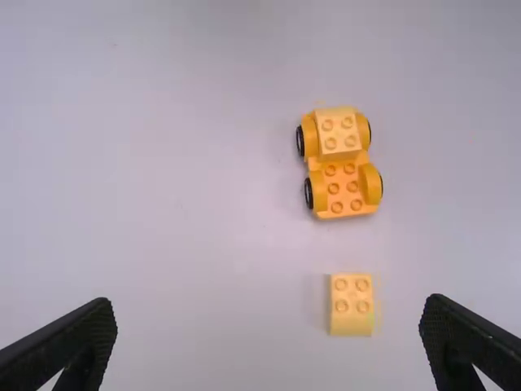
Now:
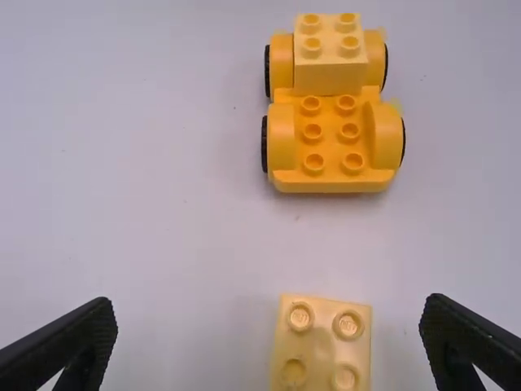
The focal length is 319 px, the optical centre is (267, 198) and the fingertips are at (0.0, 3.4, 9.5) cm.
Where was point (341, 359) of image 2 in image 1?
[361, 298]
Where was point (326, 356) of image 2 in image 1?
[354, 298]
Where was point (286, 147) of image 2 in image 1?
[322, 198]
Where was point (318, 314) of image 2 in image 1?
[349, 282]
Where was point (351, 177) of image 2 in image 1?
[356, 211]
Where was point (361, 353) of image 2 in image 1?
[369, 295]
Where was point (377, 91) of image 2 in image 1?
[366, 153]
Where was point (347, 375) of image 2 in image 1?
[364, 305]
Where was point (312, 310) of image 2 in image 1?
[346, 281]
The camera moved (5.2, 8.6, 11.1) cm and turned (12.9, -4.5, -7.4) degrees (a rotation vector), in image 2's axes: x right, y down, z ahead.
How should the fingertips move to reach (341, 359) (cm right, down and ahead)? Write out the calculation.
In image 1: (361, 298)
Lens distortion: small
Without the rotation = (361, 298) rotated by (-12.9, 4.5, 7.4) degrees = (380, 404)
Disparity in y = 404 - 359 = 45 px
Pixels from centre = 404 - 198 = 206 px
Depth = (focal length · move down - pixels from centre · move ahead) / disparity = (319 · 8.6 - 206 · 11.1) / 45 = (2743.4 - 2286.6) / 45 = 456.8 / 45 = 10.2 cm
Right of the camera = (x - centre x) · depth / focal length = (341 - 267) · 10.2 / 319 = 2.4 cm
Down from the camera = (y - centre y) · depth / focal length = (359 - 198) · 10.2 / 319 = 5.1 cm
Offset = (right, down, depth) - fingertips = (2.4, 5.1, 10.2) - (0.0, 3.4, 9.5) = (2.4, 1.7, 0.7) cm
If I closed now, would that point be between the fingertips? maybe
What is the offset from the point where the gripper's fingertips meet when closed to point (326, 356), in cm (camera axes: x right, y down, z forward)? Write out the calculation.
In image 1: (354, 298)
Lens distortion: small
Without the rotation = (354, 298) rotated by (-12.9, 4.5, 7.4) degrees = (372, 402)
Disparity in x = 372 - 326 = 46 px
Pixels from centre = 372 - 267 = 105 px
Depth = (focal length · move right - pixels from centre · move ahead) / disparity = (319 · 5.2 - 105 · 11.1) / 46 = (1658.8 - 1165.5) / 46 = 493.3 / 46 = 10.7 cm
Right of the camera = (x - centre x) · depth / focal length = (326 - 267) · 10.7 / 319 = 2.0 cm
Down from the camera = (y - centre y) · depth / focal length = (356 - 198) · 10.7 / 319 = 5.3 cm
Offset = (right, down, depth) - fingertips = (2.0, 5.3, 10.7) - (0.0, 3.4, 9.5) = (2.0, 1.9, 1.2) cm
If I closed now, would that point be between the fingertips? no
